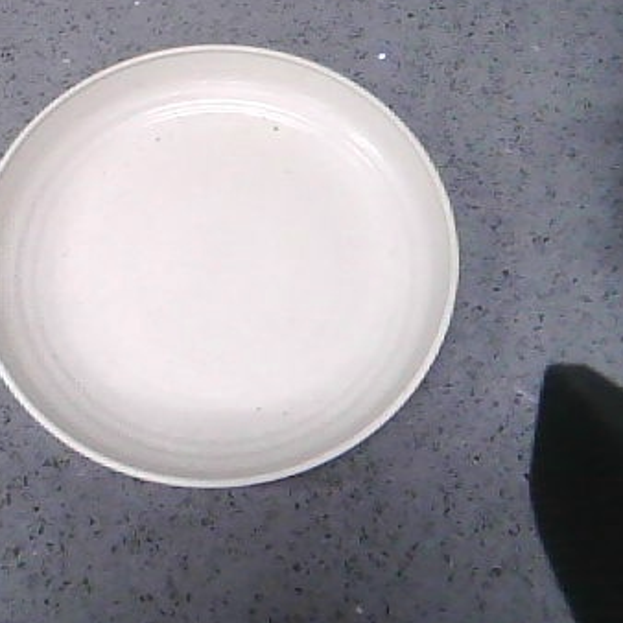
- Is the white plate located on the left relative to the gripper in this image?
- Yes
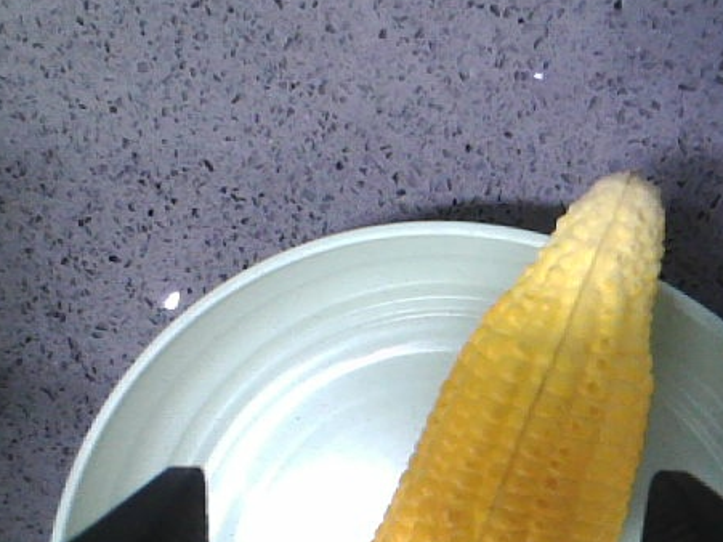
- Is the white plate located on the left relative to the gripper in this image?
- Yes
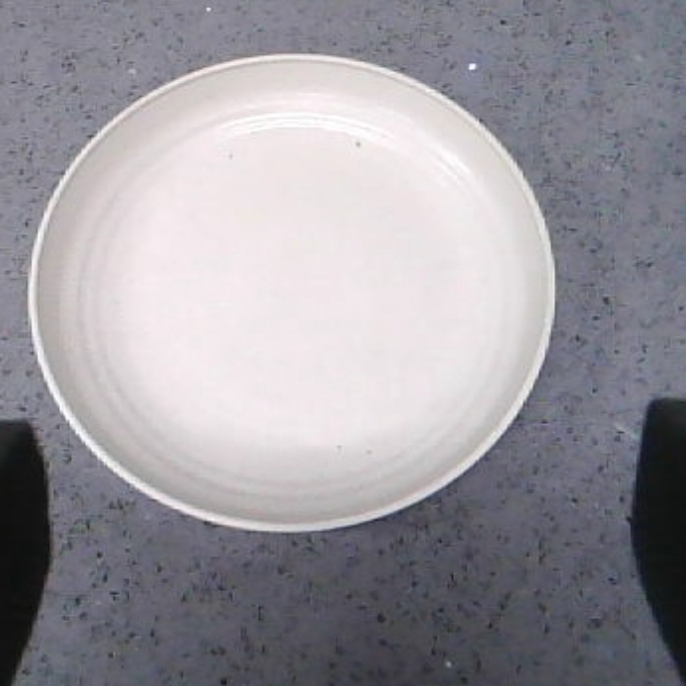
- Is the white plate located on the left relative to the gripper in this image?
- Yes
